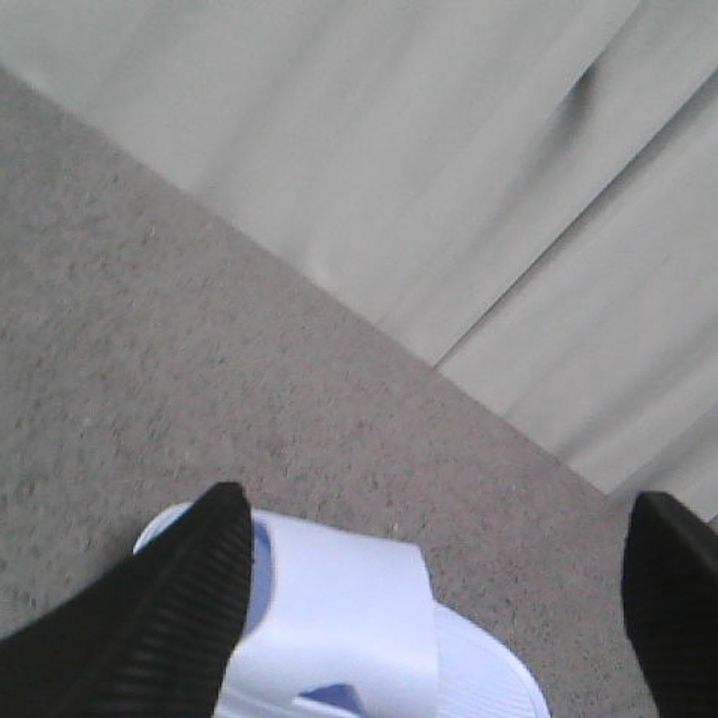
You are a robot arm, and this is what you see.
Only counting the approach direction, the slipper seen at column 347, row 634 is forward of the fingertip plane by 0.133 metres.
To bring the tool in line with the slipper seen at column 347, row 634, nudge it left.
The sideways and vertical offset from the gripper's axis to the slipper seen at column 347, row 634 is 0.037 metres to the left and 0.142 metres down.
